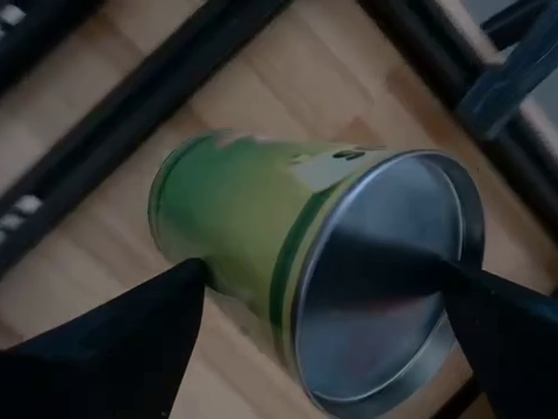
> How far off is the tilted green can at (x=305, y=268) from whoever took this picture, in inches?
~3.0 inches
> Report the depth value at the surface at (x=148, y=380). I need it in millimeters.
~74 millimeters
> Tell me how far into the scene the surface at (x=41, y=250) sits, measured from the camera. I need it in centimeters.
~17.8 centimeters
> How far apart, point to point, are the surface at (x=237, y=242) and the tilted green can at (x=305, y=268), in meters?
~0.024 meters
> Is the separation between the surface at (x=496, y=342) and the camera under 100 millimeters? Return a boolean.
true
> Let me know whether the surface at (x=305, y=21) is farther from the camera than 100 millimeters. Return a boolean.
true
